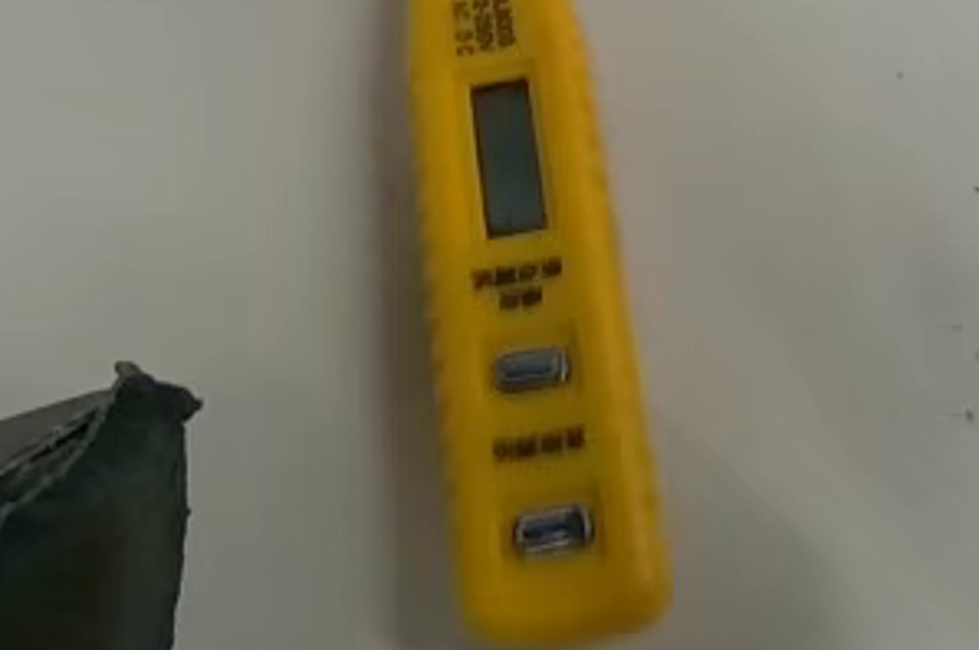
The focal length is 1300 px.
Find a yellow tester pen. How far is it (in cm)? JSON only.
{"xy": [556, 526], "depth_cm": 10.8}
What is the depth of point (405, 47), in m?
0.122
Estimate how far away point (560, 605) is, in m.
0.107
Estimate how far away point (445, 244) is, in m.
0.114
